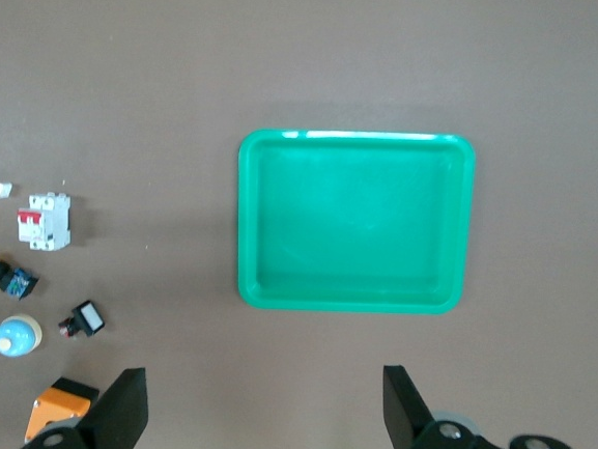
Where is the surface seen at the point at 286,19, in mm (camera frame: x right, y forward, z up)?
(-17, 561, 288)

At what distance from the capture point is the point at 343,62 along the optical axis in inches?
22.45

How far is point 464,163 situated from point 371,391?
1.267 feet

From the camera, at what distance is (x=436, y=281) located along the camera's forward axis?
620 mm

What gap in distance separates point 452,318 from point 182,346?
0.433 meters

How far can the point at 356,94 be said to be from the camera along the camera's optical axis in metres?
0.577

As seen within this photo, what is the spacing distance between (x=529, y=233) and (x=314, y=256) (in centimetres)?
32.5

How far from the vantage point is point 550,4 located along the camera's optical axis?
0.554 metres

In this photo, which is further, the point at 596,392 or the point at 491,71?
the point at 596,392

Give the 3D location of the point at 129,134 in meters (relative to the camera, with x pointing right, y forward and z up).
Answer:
(-0.253, 0.591, 0.134)

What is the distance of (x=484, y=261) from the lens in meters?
0.615

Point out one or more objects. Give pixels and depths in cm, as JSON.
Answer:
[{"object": "breaker", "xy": [44, 222], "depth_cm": 55.4}]

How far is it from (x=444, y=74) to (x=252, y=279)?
0.409 meters

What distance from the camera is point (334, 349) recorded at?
64.2cm

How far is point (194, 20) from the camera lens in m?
0.563

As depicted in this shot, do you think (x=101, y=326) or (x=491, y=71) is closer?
(x=491, y=71)

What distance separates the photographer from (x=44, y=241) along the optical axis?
559 mm
